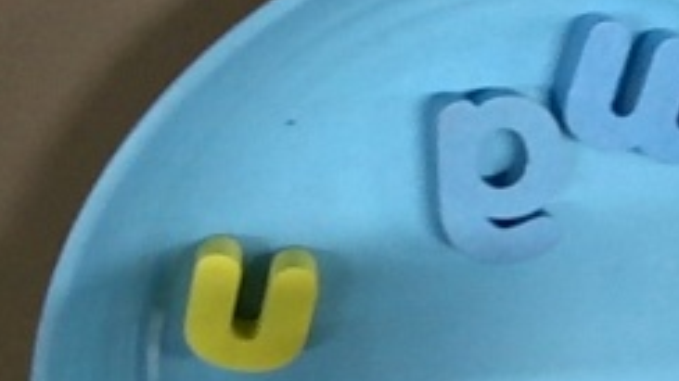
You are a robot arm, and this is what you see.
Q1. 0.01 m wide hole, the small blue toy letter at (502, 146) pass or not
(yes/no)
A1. no

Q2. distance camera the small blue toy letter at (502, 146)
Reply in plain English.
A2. 0.202 m, roughly.

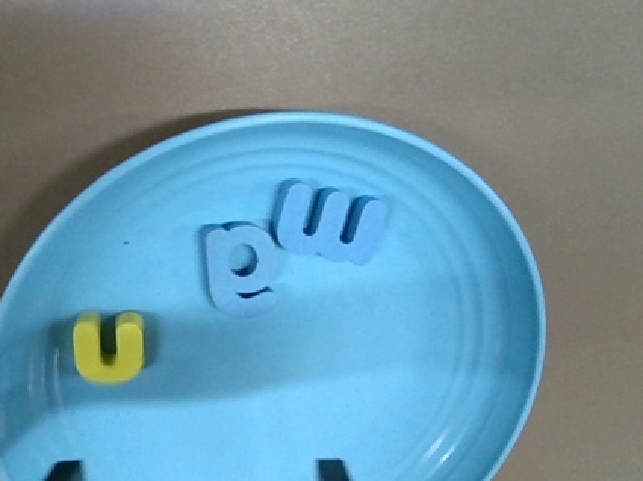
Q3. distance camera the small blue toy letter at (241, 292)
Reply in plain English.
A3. 0.200 m, roughly.

